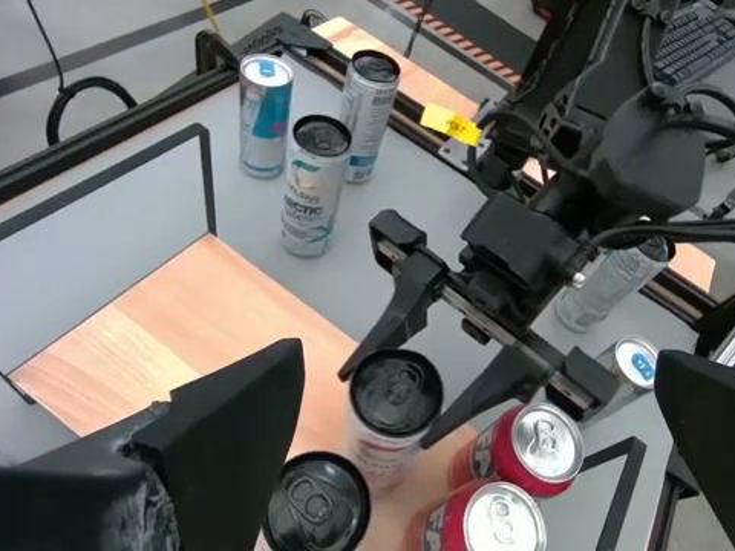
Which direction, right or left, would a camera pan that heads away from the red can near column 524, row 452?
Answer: Left
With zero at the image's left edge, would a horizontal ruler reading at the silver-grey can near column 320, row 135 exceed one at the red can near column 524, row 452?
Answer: No
